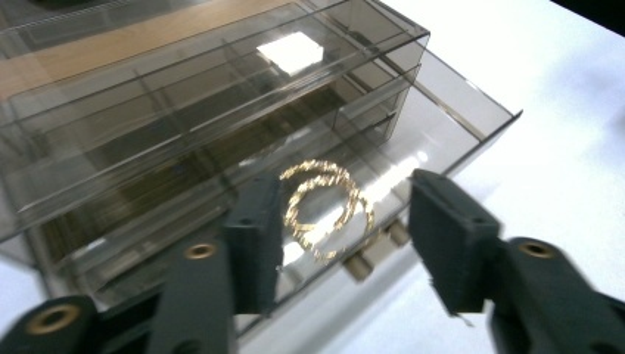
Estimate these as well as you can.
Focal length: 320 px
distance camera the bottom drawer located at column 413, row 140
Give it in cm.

28.6 cm

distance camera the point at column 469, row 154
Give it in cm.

15.6 cm

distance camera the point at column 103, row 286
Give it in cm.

16.5 cm

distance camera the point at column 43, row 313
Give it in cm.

5.7 cm

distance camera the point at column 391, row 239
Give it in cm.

14.3 cm

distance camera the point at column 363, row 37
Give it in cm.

22.1 cm

